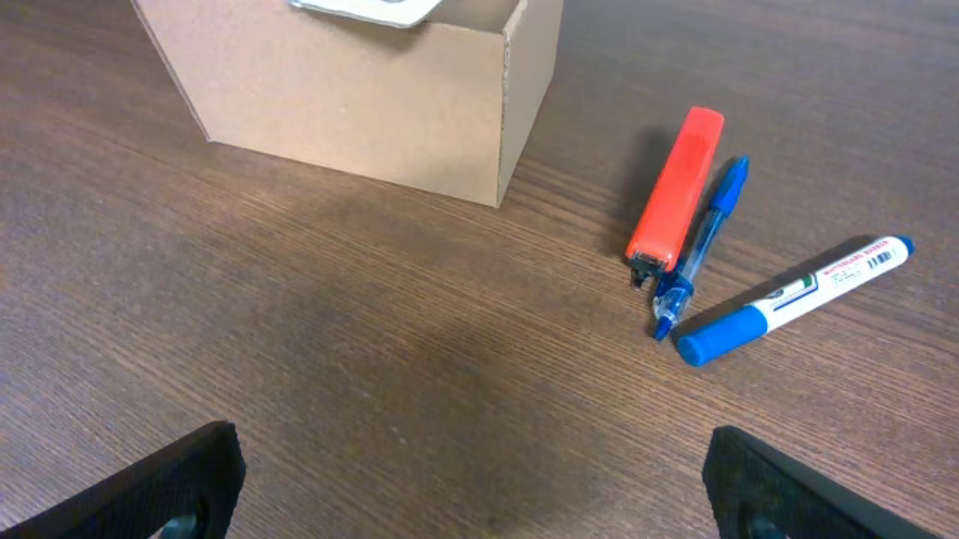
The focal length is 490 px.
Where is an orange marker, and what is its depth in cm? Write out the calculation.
Pixel: (654, 247)
Opposite edges: (654, 191), (696, 206)
Apparent size = √((696 - 654)² + (206 - 191)²) = 45 px
True size ≈ 2.1 cm
Depth = focal length · true size / apparent size = 490 · 2.1 / 45 = 22.9 cm
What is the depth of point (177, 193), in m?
0.280
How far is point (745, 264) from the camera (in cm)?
25.1
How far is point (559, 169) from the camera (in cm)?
29.2
